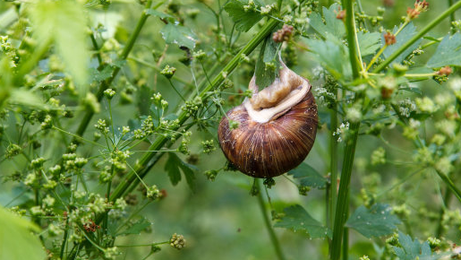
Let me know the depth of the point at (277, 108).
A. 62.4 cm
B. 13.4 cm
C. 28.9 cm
C
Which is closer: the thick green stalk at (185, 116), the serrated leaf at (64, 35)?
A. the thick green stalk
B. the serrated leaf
B
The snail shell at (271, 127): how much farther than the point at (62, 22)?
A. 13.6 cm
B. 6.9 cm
B
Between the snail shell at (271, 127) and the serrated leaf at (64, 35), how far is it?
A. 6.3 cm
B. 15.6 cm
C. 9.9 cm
C
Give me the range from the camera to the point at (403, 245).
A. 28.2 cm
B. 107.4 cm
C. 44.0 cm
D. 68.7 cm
A
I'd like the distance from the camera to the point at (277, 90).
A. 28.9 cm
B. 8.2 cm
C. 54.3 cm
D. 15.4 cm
A
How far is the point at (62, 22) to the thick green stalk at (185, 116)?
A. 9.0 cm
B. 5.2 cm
A
